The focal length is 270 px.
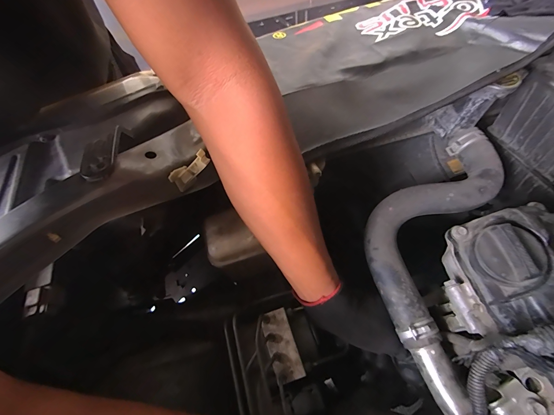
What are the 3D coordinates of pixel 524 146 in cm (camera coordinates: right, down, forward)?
(33.0, -8.2, 36.2)

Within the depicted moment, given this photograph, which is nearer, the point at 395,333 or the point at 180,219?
the point at 395,333

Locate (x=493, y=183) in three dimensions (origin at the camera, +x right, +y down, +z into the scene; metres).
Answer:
(0.270, -0.029, 0.339)

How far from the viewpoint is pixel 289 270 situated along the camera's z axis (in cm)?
28.3

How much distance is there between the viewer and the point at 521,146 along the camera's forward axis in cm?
36.5

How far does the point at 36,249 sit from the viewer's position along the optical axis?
199 millimetres

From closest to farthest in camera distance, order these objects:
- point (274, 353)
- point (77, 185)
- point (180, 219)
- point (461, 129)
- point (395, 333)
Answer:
point (77, 185), point (395, 333), point (274, 353), point (461, 129), point (180, 219)

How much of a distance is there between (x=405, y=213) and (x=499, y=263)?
119mm

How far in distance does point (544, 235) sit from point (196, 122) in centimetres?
32.5

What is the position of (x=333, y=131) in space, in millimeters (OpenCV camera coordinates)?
(62, -84, 300)

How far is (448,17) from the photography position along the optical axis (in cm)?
39.1

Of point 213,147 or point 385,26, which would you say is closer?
point 213,147

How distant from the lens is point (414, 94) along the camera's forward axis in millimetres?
324

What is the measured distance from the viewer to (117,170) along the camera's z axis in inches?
9.65

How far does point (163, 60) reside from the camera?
180 millimetres

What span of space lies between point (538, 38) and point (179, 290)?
3.121ft

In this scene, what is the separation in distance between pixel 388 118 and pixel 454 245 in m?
0.159

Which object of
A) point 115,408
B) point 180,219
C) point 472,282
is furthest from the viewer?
point 180,219

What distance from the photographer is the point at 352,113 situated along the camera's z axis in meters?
0.313

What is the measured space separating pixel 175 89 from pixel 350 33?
1.164 feet

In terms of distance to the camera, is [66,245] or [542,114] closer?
[66,245]

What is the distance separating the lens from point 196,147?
31.5 cm

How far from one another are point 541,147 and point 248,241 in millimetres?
390
